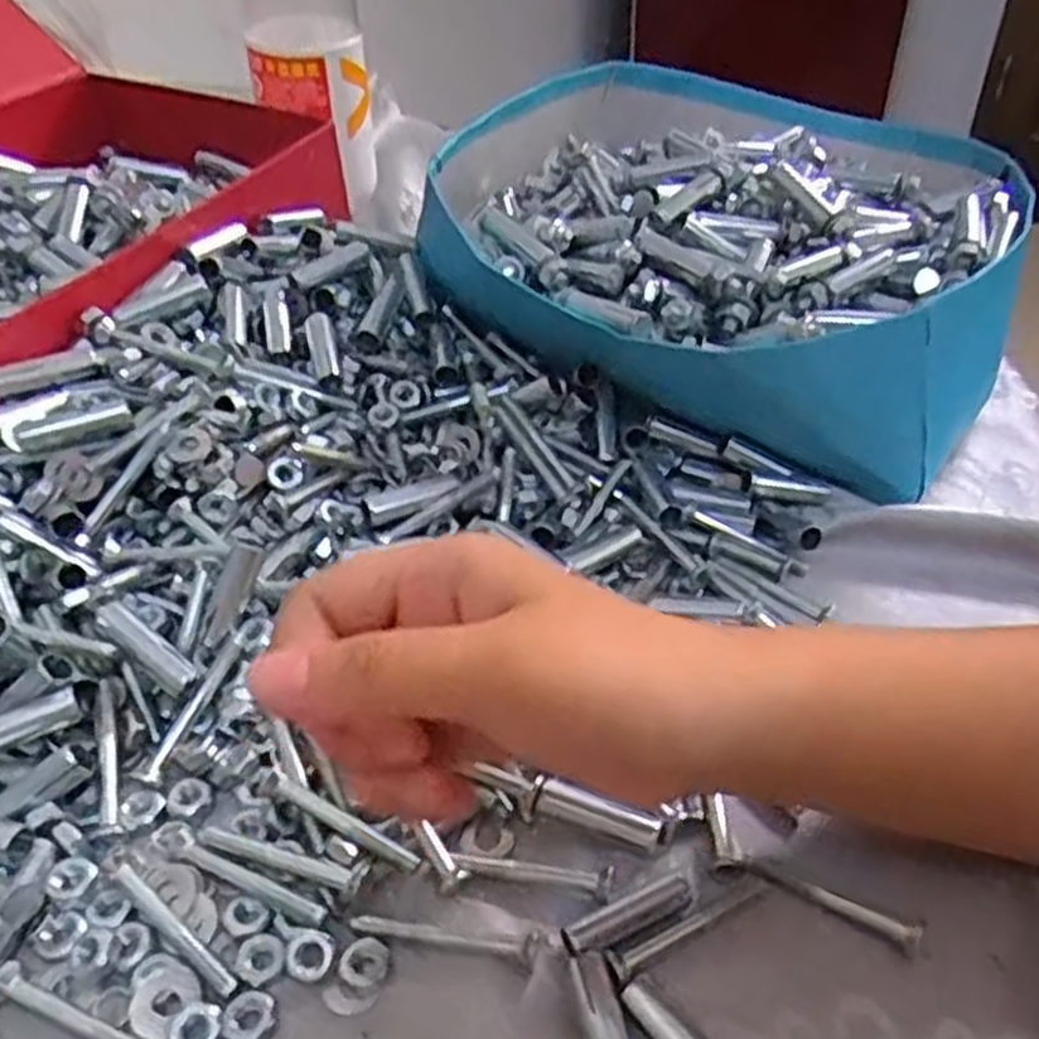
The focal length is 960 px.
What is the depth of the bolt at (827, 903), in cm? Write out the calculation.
Endpoints: (744, 858), (919, 947)
Real size ≈ 5.9 cm
Size in the image = √((919 - 744)² + (947 - 858)²) = 196 px
Depth = focal length · real size / size in the image = 960 · 5.9 / 196 = 28.9 cm
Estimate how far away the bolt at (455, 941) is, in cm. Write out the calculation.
Endpoints: (351, 929), (538, 947)
Real size ≈ 5.4 cm
Size in the image = √((538 - 351)² + (947 - 929)²) = 188 px
Depth = focal length · real size / size in the image = 960 · 5.4 / 188 = 27.6 cm
